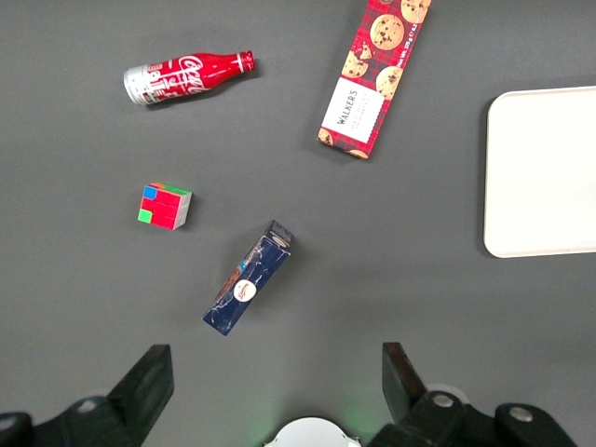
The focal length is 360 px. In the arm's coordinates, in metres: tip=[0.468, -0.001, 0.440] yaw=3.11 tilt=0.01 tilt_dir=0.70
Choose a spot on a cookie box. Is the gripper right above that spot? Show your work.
Cookie box: pixel (367, 90)
Going straight down, the gripper lands at: (293, 216)
Offset right in the picture ≈ 0.102 m
Offset up in the picture ≈ 0.178 m
Picture right, in the arm's axes = (cos(yaw), sin(yaw)) = (cos(3.11), sin(3.11)) = (-1.000, 0.032)
Picture up, in the arm's axes = (-sin(yaw), cos(yaw)) = (-0.032, -1.000)
Move = offset right × picture right + offset up × picture up = 0.102 × (-1.000, 0.032) + 0.178 × (-0.032, -1.000) = (-0.108, -0.175) m
Target = tip + move = (0.468, -0.001) + (-0.108, -0.175) = (0.360, -0.176) m
Distance to move = √((-0.108)² + (-0.175)²) = 0.206 m
Lined up (within 0.02 m)? 0.206 ≥ 0.02, so no
